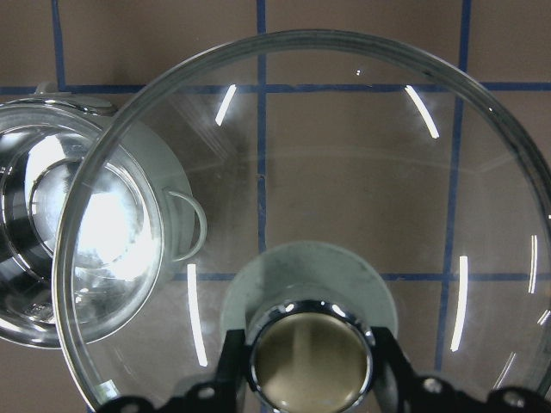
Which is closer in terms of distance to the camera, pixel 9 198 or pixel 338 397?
pixel 338 397

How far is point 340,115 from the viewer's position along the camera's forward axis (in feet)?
1.577

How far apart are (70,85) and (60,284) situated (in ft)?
1.211

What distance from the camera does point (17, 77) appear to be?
18.89 inches

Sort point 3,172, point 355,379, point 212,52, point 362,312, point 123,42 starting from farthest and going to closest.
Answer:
point 123,42
point 3,172
point 212,52
point 362,312
point 355,379

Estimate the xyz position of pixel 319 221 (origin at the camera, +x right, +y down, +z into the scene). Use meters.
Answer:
(0.050, 0.023, 0.506)

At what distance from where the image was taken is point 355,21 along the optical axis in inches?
18.11

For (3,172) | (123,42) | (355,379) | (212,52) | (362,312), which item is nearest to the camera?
(355,379)

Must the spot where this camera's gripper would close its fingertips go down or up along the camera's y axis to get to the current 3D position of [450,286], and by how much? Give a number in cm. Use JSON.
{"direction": "down", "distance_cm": 4.8}

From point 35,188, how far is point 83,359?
34.2cm

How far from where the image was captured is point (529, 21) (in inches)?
17.91

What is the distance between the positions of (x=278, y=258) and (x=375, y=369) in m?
0.053

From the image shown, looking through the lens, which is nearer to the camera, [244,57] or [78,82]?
[244,57]

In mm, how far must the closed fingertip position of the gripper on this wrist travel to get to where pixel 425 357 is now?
446

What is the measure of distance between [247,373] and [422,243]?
1.366ft

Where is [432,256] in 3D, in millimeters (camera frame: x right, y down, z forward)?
(195, 68, 510)

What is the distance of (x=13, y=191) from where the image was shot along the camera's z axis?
1.492ft

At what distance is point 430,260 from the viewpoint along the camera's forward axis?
0.511m

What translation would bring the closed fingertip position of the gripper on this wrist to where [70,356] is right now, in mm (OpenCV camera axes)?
(-114, 15, 34)

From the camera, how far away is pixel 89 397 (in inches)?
7.47

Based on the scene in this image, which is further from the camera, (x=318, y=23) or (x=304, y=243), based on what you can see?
(x=318, y=23)

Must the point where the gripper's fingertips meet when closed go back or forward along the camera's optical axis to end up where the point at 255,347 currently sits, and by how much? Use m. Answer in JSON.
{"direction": "back", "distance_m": 0.021}

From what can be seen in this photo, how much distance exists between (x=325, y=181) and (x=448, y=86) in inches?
12.28

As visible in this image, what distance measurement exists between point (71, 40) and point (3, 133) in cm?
15.5

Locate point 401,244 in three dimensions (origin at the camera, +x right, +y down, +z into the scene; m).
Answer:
(0.154, 0.053, 0.509)

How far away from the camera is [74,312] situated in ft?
0.645

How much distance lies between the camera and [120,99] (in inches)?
19.02
